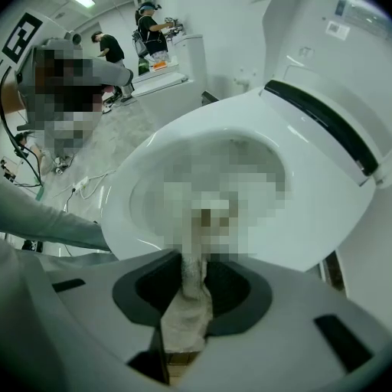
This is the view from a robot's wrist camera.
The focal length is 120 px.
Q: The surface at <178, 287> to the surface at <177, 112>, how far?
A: 106.6 cm.
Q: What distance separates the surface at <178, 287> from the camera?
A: 9.3 cm.
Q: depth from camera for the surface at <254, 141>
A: 23.6 cm.
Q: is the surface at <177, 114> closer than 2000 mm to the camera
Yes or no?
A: Yes.
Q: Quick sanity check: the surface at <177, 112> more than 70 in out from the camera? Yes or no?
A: No.
